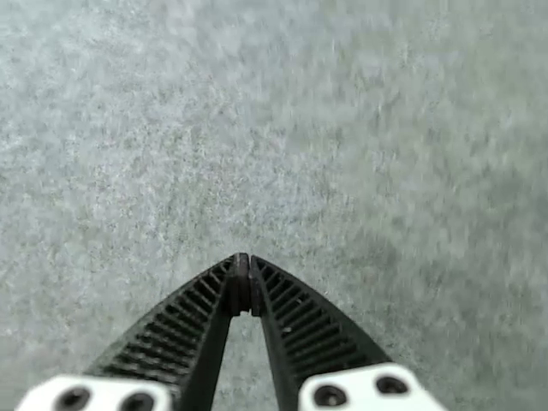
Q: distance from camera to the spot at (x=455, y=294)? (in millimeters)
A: 191 millimeters
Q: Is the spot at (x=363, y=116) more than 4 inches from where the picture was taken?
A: yep
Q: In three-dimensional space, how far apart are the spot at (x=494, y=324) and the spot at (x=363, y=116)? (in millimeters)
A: 126 millimeters
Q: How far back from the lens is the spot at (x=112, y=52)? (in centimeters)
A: 26.7 centimeters
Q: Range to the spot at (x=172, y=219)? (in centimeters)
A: 22.4 centimeters
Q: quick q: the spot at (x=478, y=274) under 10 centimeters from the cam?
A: nope
